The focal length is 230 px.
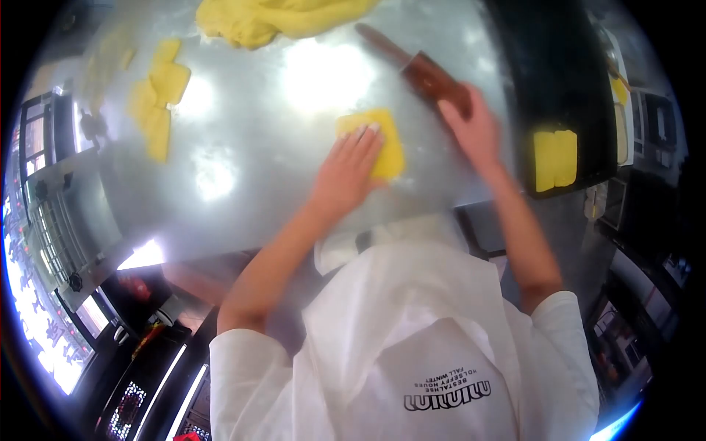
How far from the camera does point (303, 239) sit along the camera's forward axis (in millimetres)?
354

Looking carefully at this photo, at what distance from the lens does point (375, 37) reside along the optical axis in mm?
261

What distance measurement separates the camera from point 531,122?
32.9cm

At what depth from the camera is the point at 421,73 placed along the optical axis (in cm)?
27.6

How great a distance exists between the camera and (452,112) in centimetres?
29.5

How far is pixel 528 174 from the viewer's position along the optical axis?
35.7 cm

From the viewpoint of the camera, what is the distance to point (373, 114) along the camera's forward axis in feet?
1.19

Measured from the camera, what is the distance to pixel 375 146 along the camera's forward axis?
370 mm

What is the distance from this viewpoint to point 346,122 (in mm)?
363
